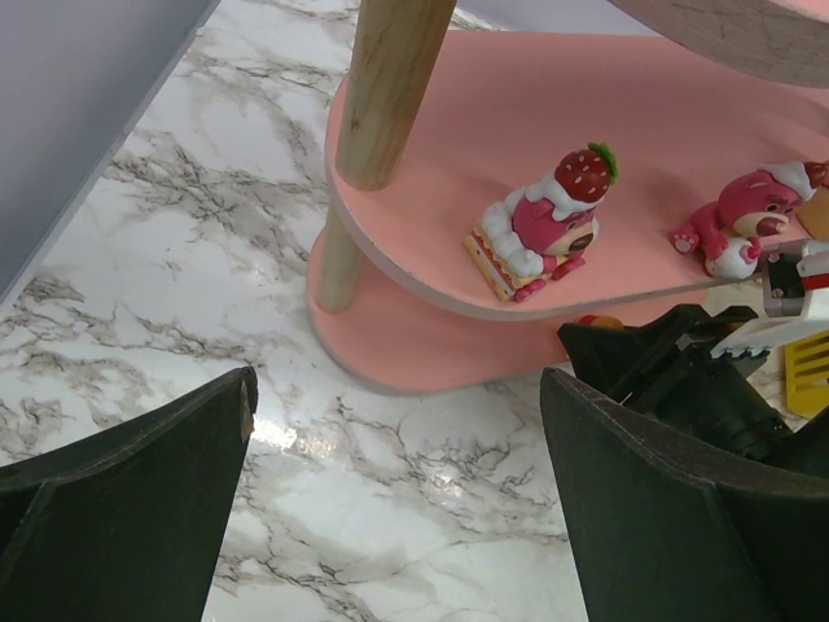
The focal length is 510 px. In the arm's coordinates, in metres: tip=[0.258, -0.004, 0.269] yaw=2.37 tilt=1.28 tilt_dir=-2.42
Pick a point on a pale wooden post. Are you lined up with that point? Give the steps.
Pale wooden post: at (402, 33)
Going straight down, the gripper lands at: (323, 469)
Gap right in the image ≈ -0.006 m (as if seen from straight overhead; perspective puts the point's pixel right of the landing spot)
Gap up in the image ≈ 0.109 m
Image right, in the arm's axes = (cos(yaw), sin(yaw)) = (cos(2.37), sin(2.37)) = (-0.717, 0.697)
Image up, in the arm's axes = (-sin(yaw), cos(yaw)) = (-0.697, -0.717)
Move = gap right × image right + gap up × image up = -0.006 × (-0.717, 0.697) + 0.109 × (-0.697, -0.717) = (-0.072, -0.082) m
Goal = tip + move = (0.258, -0.004) + (-0.072, -0.082) = (0.186, -0.086) m
Length of the move = √((-0.072)² + (-0.082)²) = 0.109 m
Lined up (within 0.02 m)? 0.109 ≥ 0.02, so no
